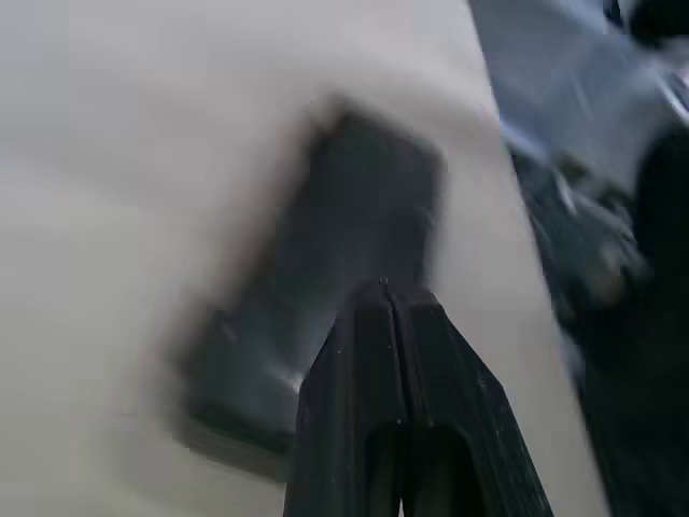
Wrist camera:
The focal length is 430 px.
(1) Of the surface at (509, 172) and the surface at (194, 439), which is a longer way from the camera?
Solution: The surface at (509, 172).
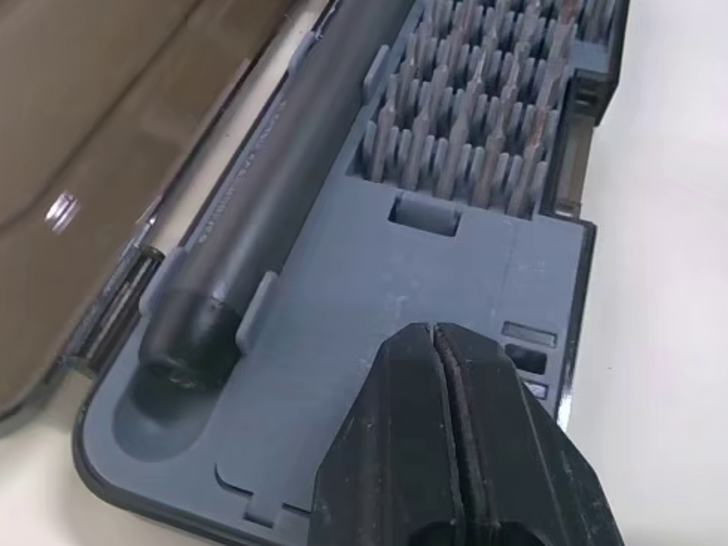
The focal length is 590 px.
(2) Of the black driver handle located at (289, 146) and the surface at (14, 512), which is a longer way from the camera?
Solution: The black driver handle located at (289, 146).
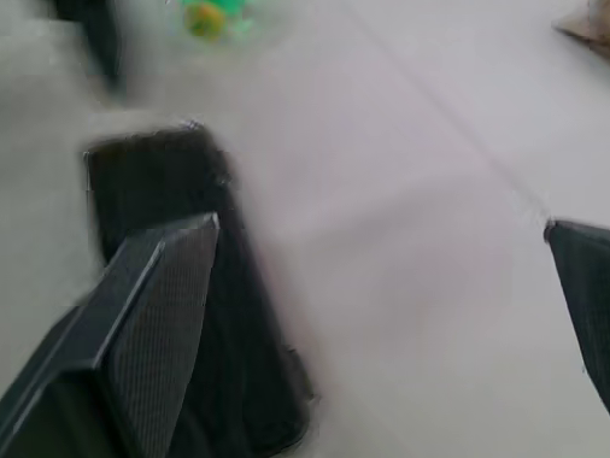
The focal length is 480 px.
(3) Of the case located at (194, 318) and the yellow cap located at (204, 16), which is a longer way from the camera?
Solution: The yellow cap.
